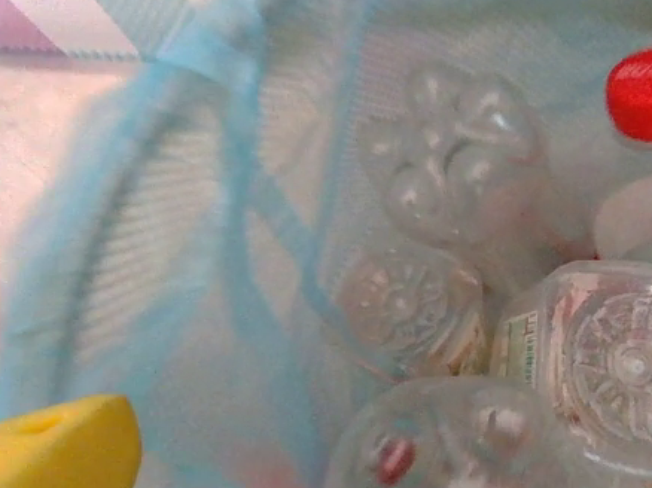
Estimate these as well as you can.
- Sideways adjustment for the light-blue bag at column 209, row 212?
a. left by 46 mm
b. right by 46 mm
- a.
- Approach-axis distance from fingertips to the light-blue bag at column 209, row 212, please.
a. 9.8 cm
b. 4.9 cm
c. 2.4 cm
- b.
